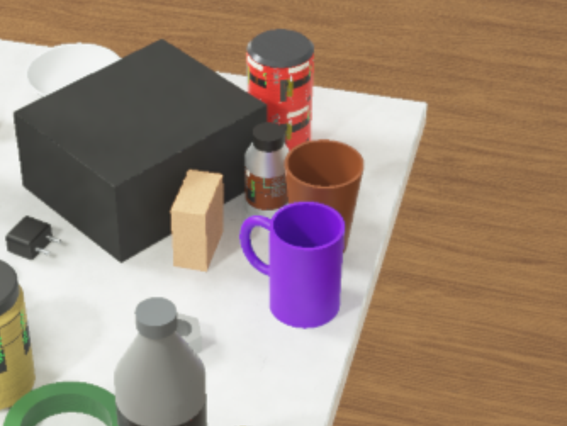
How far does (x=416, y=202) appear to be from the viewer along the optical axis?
275.8cm

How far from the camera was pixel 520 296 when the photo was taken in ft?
8.409

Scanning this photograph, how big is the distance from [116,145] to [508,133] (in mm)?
1693

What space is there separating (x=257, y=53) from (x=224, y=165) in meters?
0.115

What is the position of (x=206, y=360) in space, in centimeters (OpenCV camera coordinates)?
(-6.8, 13.0, 126.7)

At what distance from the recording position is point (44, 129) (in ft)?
4.491

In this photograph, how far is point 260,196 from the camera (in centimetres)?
139.4

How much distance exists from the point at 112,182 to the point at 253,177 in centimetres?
14.7

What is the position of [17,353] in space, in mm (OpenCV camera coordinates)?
(-220, 117, 1187)

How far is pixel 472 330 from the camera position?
2495mm

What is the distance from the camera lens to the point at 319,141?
1355mm

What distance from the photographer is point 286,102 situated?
143.6cm

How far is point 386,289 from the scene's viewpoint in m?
2.571
